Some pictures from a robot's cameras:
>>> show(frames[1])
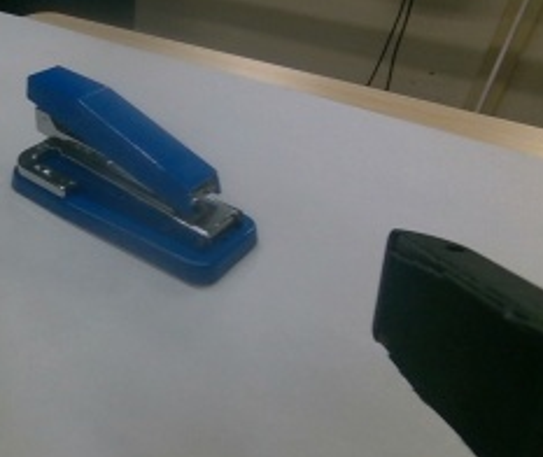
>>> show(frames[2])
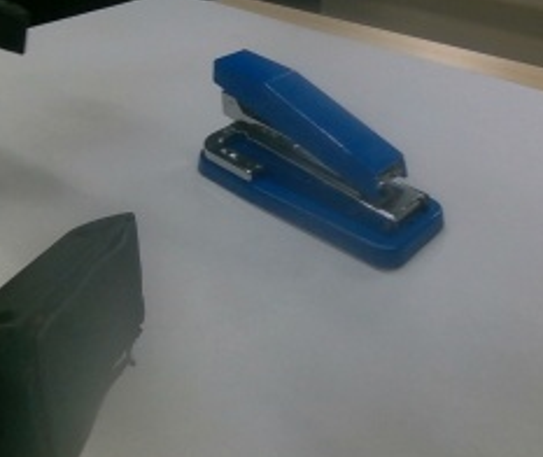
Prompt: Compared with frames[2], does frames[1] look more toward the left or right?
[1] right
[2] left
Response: 1

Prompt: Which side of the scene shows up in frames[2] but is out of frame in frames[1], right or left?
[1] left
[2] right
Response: 1

